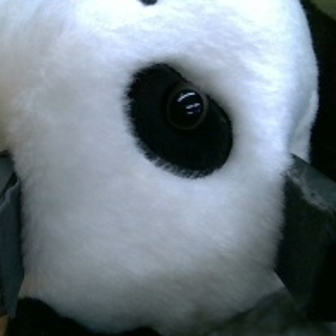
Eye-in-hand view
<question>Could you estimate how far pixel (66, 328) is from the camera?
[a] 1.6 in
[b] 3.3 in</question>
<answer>[b]</answer>
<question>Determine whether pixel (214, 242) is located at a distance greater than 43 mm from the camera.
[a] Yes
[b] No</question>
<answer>[a]</answer>
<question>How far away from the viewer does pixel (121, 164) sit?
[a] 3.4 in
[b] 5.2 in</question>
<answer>[a]</answer>
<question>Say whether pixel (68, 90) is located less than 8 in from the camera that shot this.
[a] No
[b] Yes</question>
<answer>[b]</answer>
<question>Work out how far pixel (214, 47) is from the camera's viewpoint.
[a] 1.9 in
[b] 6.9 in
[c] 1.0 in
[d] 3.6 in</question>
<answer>[d]</answer>
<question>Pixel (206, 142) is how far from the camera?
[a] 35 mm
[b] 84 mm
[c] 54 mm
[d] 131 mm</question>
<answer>[b]</answer>
